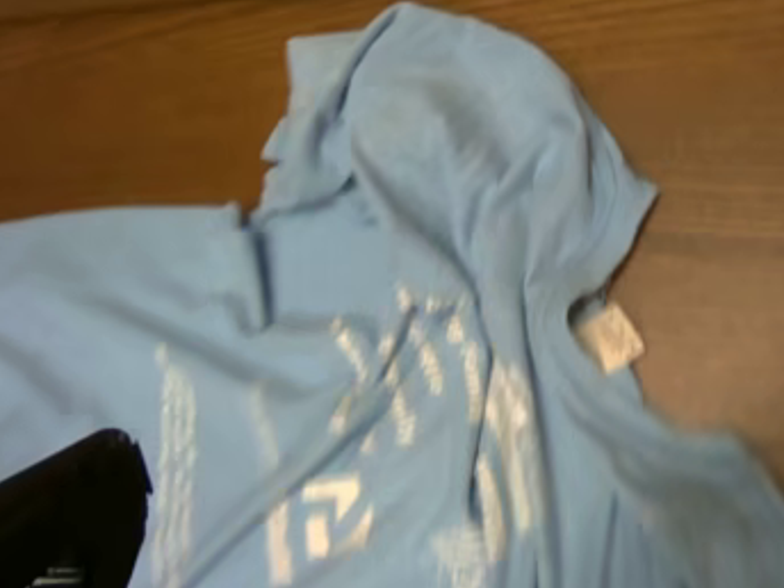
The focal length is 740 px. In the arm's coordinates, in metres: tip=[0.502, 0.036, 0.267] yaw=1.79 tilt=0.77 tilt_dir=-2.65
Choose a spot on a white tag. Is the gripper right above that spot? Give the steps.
White tag: at (611, 340)
Spot straight below the gripper: (643, 445)
Offset right in the picture ~ -0.012 m
Offset up in the picture ~ 0.050 m
Picture right, in the arm's axes = (cos(yaw), sin(yaw)) = (cos(1.79), sin(1.79)) = (-0.217, 0.976)
Picture up, in the arm's axes = (-sin(yaw), cos(yaw)) = (-0.976, -0.217)
Move = offset right * picture right + offset up * picture up = -0.012 * (-0.217, 0.976) + 0.050 * (-0.976, -0.217) = (-0.046, -0.023) m
Target = tip + move = (0.502, 0.036) + (-0.046, -0.023) = (0.456, 0.013) m
Length of the move = sqrt((-0.046)**2 + (-0.023)**2) = 0.051 m
Lined up (within 0.02 m)? 0.051 >= 0.02, so no
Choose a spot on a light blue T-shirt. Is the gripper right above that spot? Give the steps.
Light blue T-shirt: at (409, 463)
Spot straight below the gripper: (643, 445)
Offset right in the picture ~ -0.118 m
Offset up in the picture ~ -0.010 m
Picture right, in the arm's axes = (cos(yaw), sin(yaw)) = (cos(1.79), sin(1.79)) = (-0.217, 0.976)
Picture up, in the arm's axes = (-sin(yaw), cos(yaw)) = (-0.976, -0.217)
Move = offset right * picture right + offset up * picture up = -0.118 * (-0.217, 0.976) + (-0.010) * (-0.976, -0.217) = (0.035, -0.113) m
Target = tip + move = (0.502, 0.036) + (0.035, -0.113) = (0.537, -0.077) m
Length of the move = sqrt(0.035**2 + (-0.113)**2) = 0.118 m
Lined up (within 0.02 m)? 0.118 >= 0.02, so no
